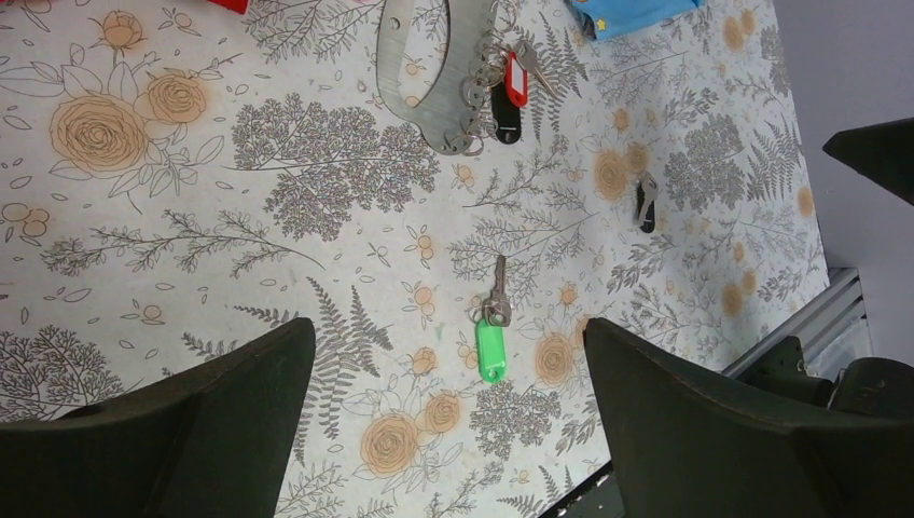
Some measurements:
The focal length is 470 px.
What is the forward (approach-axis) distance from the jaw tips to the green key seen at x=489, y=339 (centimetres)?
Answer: Around 9.4 cm forward.
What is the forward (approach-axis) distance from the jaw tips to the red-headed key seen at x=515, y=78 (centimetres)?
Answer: Around 26.1 cm forward.
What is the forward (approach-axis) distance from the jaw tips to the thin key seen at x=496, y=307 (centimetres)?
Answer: Around 11.5 cm forward.
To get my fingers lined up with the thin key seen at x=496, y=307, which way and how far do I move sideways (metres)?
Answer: 0.029 m right, roughly.
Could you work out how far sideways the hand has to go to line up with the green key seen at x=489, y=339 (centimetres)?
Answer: My estimate is 2.4 cm right.
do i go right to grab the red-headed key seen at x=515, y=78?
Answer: Yes.
